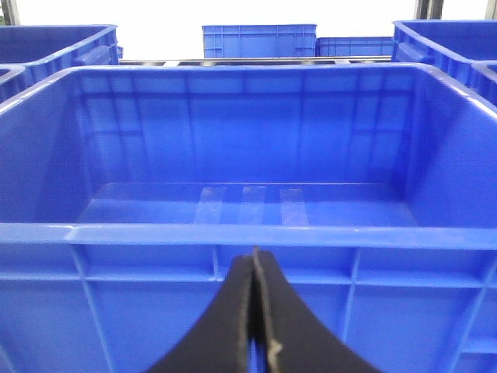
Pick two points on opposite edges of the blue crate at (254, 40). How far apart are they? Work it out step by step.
Actual size ≈ 42.3 cm
Opposite edges: (203, 41), (315, 40)
Size in pixels = √((315 - 203)² + (41 - 40)²) = 112 px
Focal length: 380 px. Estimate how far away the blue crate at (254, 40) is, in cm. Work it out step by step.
Depth = focal length × actual size / size in pixels = 380 × 42.3 / 112 = 143.5 cm
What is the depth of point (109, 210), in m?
0.478
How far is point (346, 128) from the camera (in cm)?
47.9
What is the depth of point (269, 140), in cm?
48.9
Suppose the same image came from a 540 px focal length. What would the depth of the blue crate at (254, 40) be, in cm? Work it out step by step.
Depth = focal length × actual size / size in pixels = 540 × 42.3 / 112 = 203.9 cm
